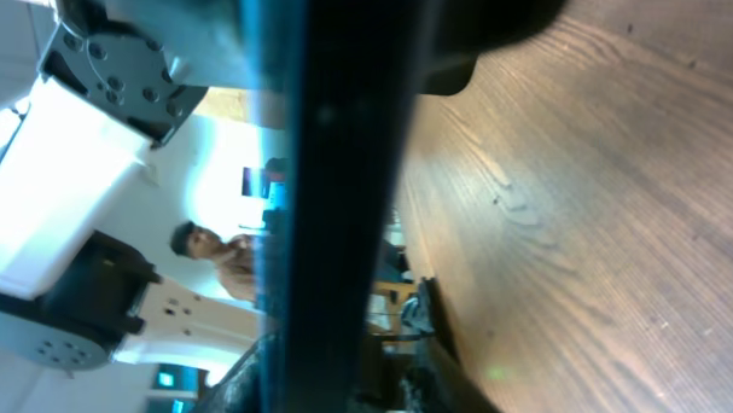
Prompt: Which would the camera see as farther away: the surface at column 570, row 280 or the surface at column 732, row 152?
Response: the surface at column 570, row 280

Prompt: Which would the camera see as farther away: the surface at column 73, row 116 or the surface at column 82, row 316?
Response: the surface at column 82, row 316

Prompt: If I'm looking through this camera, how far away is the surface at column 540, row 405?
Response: about 32.9 cm

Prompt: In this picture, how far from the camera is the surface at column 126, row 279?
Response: about 31.8 cm

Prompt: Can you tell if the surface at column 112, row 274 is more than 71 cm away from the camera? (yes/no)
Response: no

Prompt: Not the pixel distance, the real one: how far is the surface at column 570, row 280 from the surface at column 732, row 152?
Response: about 13.9 cm

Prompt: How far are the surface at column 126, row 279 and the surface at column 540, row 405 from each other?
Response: about 36.2 cm

